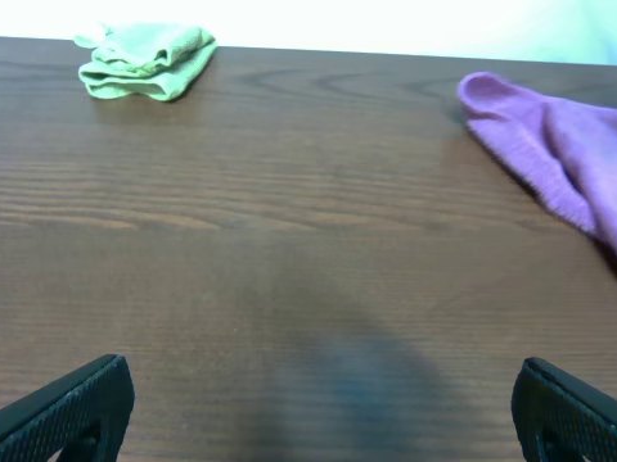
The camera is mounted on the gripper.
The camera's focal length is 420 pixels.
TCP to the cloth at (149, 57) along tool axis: 0.39 m
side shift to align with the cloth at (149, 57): Left: 0.18 m
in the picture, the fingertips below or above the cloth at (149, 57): Below
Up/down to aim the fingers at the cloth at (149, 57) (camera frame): Up
